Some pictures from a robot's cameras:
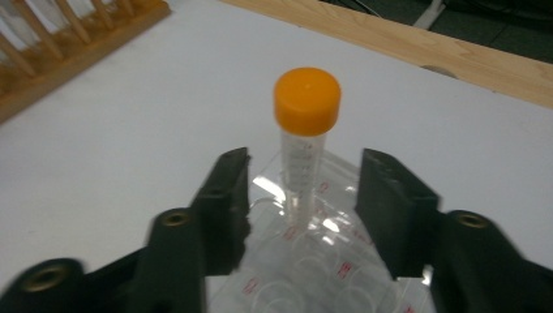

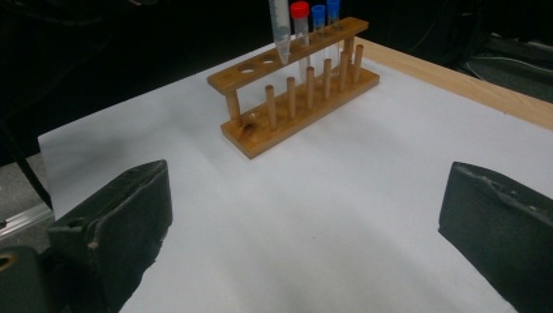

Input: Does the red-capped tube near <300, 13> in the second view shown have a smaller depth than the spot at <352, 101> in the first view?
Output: no
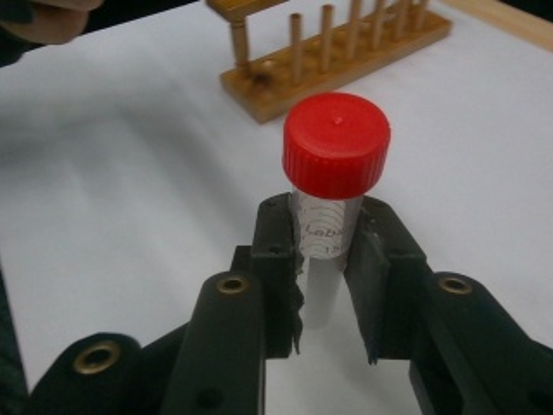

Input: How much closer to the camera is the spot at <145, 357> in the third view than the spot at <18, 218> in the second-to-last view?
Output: 42 inches
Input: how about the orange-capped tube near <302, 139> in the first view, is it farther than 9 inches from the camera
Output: no
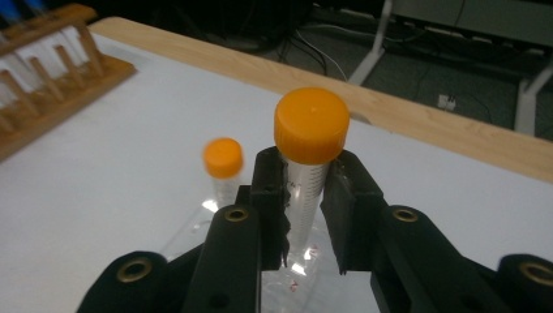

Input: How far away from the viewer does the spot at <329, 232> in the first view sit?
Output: 7 inches
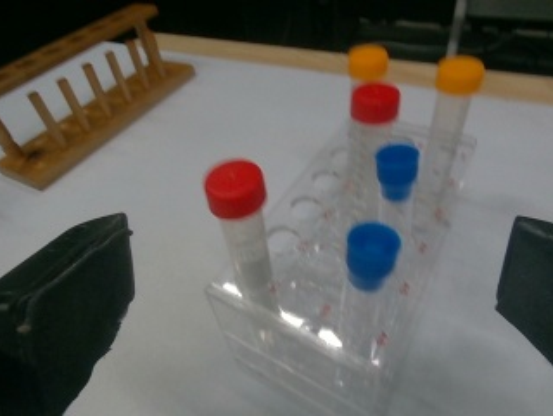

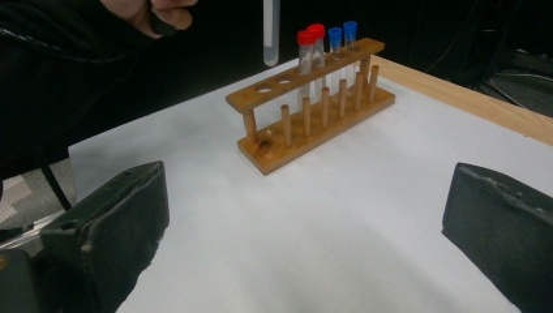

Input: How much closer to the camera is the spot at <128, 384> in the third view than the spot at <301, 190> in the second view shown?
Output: 10 inches
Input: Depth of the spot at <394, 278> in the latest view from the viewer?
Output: 9 inches
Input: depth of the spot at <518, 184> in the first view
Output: 8 inches
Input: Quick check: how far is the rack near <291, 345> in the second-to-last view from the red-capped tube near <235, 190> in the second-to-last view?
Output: 3 inches
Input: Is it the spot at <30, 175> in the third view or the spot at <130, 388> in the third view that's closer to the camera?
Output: the spot at <130, 388> in the third view
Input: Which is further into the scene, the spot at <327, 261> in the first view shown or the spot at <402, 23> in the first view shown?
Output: the spot at <402, 23> in the first view shown
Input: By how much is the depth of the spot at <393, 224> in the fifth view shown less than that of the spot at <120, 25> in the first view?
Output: 6 inches
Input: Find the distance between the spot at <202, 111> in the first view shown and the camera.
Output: 10 inches
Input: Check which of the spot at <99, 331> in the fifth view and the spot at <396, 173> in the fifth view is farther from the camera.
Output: the spot at <396, 173> in the fifth view
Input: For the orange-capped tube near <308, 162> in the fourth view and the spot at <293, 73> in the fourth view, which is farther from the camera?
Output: the spot at <293, 73> in the fourth view
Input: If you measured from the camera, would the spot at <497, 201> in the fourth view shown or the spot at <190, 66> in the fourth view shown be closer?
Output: the spot at <497, 201> in the fourth view shown
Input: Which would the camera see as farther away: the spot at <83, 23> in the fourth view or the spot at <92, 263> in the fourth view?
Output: the spot at <83, 23> in the fourth view
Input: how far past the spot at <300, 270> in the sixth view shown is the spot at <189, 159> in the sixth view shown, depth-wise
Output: 5 inches
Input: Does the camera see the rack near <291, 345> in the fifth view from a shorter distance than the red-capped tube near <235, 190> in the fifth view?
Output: no
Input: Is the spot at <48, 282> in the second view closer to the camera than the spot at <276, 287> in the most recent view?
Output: yes
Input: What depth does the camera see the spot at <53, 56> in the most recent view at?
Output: 11 inches
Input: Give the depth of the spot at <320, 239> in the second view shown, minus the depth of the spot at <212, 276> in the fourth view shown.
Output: 8 inches
